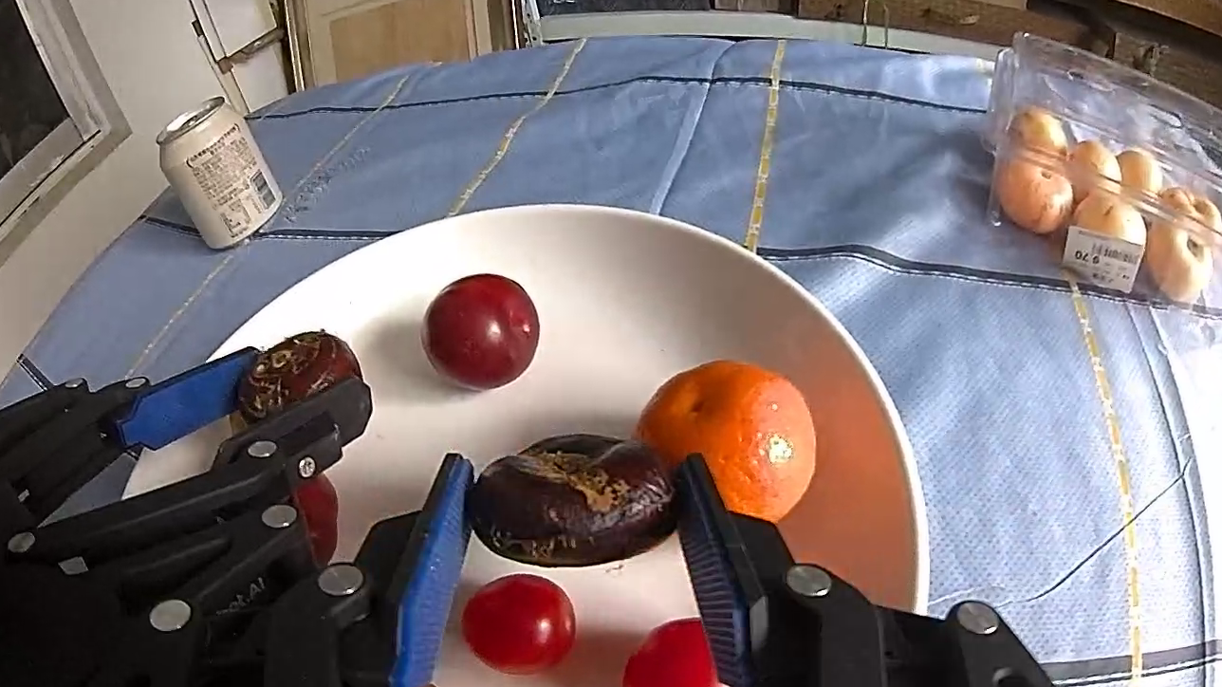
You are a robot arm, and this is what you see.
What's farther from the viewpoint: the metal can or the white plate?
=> metal can
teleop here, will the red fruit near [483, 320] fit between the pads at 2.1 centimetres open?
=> no
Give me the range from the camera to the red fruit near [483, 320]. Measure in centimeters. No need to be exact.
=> 19
